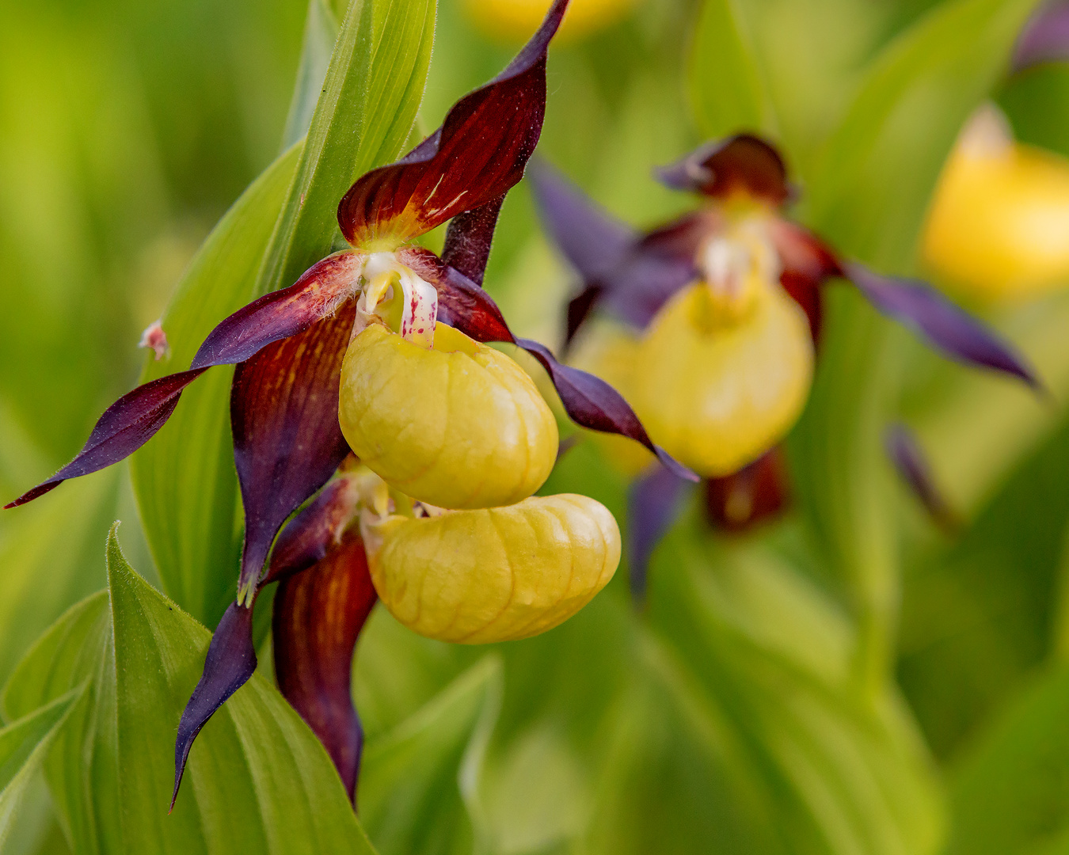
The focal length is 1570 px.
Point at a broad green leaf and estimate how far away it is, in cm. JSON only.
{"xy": [203, 411], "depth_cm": 20.8}
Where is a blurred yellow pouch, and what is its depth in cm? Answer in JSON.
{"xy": [496, 567], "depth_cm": 18.7}
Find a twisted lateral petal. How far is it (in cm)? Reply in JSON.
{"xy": [564, 378], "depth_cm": 19.7}
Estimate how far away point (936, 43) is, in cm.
29.7
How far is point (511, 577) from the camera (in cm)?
18.7
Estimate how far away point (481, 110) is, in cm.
18.3
